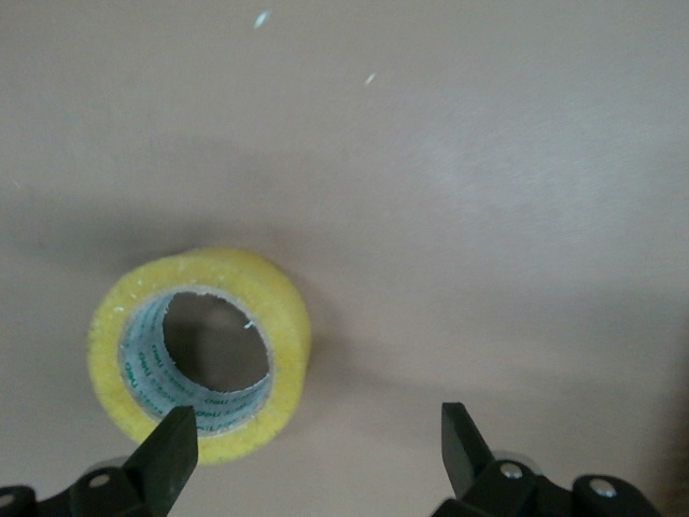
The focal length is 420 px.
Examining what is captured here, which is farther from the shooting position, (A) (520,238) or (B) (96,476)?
(A) (520,238)

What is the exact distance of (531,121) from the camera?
23.4cm

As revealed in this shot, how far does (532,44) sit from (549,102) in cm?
3.3

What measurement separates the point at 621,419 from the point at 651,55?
0.706ft

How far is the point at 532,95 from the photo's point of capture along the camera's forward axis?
0.760 feet

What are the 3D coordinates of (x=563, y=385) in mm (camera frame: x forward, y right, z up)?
(255, 133, -77)

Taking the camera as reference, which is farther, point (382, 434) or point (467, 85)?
point (382, 434)

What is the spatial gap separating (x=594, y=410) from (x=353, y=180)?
8.11 inches

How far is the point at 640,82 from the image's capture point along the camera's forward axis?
0.758 feet

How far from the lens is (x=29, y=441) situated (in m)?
0.254

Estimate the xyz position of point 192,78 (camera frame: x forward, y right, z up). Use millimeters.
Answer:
(229, -86, 101)

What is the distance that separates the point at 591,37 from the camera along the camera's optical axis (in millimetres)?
228

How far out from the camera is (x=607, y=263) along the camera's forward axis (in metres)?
0.245

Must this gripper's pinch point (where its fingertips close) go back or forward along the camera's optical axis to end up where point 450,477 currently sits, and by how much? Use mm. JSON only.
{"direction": "back", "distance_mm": 26}

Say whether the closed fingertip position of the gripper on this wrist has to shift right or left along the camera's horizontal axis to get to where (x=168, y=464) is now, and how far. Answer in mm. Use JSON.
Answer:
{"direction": "left", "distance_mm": 43}

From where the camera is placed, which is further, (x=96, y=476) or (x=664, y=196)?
(x=664, y=196)

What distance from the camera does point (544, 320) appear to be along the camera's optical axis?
249 millimetres

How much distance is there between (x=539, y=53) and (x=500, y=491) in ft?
0.740

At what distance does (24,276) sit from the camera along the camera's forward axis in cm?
24.2

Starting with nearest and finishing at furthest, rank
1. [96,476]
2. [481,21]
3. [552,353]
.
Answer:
[96,476]
[481,21]
[552,353]

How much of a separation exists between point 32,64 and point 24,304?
0.136m

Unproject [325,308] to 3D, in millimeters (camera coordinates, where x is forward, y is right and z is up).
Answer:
(247, -13, -29)

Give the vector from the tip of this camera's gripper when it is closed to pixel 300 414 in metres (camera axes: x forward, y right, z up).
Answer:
(0.092, -0.017, -0.035)

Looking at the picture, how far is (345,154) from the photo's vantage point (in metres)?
0.235

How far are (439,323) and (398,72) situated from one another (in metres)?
0.145

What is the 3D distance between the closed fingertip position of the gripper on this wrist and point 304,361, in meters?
0.050

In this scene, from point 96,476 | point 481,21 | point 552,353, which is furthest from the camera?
point 552,353
